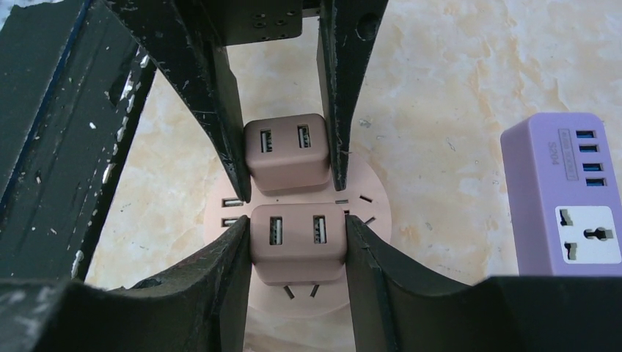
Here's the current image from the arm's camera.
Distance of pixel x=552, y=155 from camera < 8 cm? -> No.
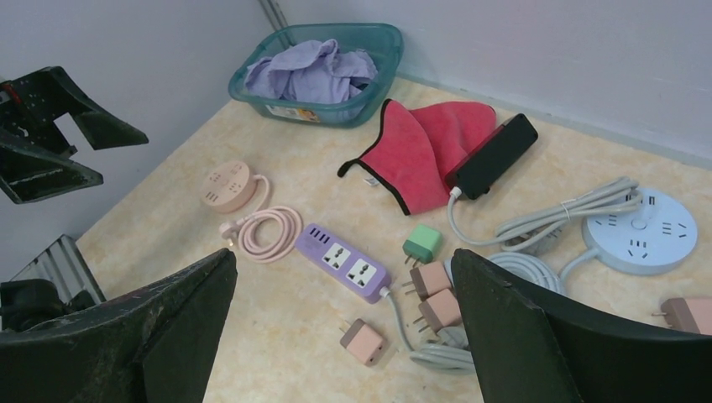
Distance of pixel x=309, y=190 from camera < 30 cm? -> No.
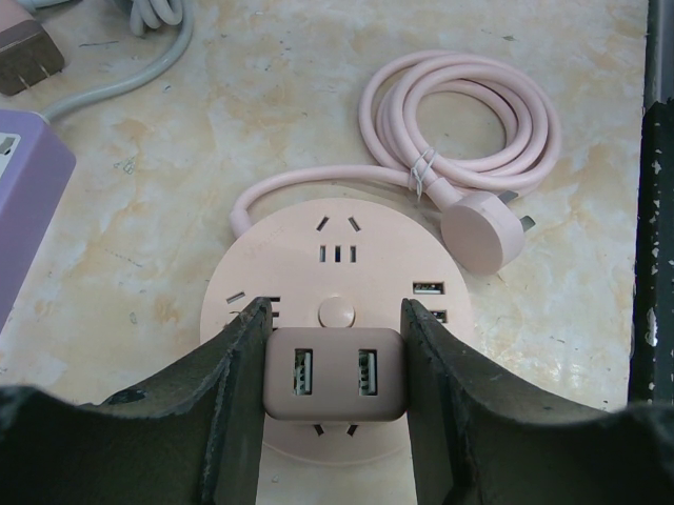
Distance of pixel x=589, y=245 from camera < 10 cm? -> No.
